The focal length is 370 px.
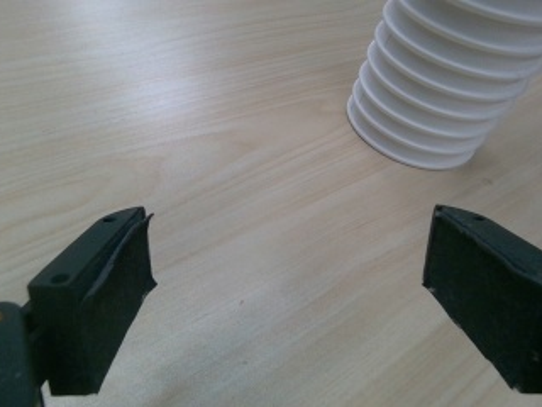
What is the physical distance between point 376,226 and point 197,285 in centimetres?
9.8

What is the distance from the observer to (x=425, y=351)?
15.7cm

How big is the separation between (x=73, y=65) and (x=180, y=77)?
71mm

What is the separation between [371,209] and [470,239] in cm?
12.1

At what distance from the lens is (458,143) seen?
0.715 feet

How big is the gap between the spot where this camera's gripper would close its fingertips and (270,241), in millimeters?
65

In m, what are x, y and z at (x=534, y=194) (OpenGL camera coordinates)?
(0.163, 0.006, -0.234)

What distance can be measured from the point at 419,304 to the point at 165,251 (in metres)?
0.118

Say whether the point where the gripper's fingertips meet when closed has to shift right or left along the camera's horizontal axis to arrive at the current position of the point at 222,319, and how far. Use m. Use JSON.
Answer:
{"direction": "left", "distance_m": 0.024}

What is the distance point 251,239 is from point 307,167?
62 mm

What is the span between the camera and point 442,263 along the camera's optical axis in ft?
0.303

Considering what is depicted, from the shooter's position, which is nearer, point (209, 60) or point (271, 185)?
point (271, 185)

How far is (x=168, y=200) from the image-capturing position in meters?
0.183

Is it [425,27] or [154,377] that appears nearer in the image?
[154,377]

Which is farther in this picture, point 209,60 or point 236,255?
point 209,60

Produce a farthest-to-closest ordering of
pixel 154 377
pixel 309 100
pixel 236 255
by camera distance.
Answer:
pixel 309 100 → pixel 236 255 → pixel 154 377

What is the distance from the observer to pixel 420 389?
0.147 meters

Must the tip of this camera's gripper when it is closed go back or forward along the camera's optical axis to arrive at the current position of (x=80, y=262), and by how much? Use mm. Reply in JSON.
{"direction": "back", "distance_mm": 45}

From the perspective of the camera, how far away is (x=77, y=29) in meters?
0.268

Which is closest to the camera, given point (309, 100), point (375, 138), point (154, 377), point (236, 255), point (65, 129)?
point (154, 377)

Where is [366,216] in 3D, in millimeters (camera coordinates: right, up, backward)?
(51, -7, -199)

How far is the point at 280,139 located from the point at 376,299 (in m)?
0.109

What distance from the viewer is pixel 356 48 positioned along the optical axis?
319 millimetres

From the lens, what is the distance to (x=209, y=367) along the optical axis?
0.450ft

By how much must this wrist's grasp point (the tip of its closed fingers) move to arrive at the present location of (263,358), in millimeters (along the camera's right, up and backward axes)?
(-7, -53, -29)

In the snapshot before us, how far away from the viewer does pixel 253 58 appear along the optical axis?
280 millimetres

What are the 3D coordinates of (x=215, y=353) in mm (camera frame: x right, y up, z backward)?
(-21, -58, -141)
